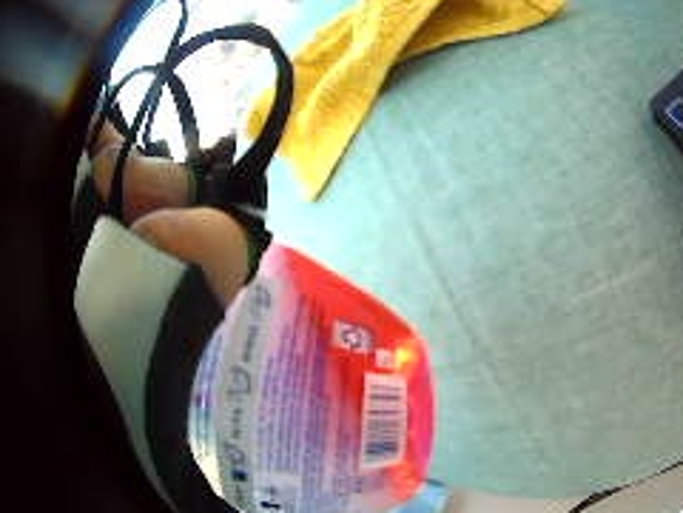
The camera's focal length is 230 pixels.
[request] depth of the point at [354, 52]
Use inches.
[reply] 5.2 in.
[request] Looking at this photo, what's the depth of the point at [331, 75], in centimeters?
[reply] 15.2 cm.
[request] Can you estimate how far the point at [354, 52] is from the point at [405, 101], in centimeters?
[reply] 5.8 cm.
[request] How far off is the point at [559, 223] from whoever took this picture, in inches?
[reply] 2.8 in.
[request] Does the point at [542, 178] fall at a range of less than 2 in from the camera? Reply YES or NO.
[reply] NO.
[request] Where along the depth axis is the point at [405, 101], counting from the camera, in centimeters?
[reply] 13.6 cm.
